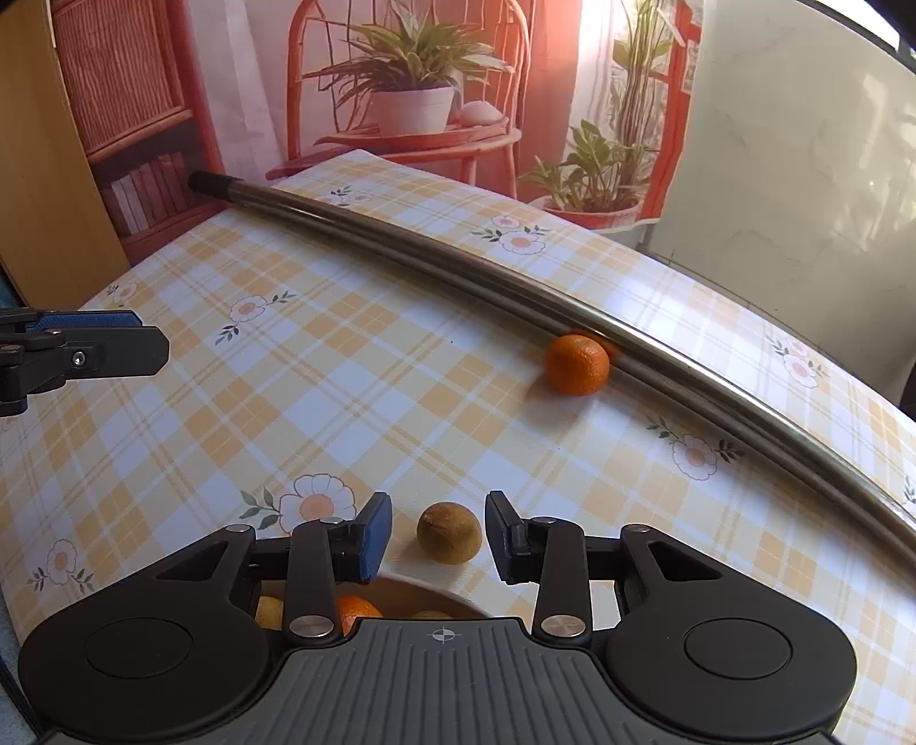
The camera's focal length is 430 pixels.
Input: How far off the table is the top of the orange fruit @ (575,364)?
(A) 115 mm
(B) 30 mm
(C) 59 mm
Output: B
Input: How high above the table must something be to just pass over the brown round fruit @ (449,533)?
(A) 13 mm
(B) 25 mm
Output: B
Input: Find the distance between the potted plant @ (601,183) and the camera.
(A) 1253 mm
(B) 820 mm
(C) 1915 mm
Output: B
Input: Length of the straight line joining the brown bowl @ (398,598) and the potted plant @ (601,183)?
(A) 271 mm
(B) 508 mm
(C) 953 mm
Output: C
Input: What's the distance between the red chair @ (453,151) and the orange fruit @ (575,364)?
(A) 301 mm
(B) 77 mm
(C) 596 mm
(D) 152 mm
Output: C
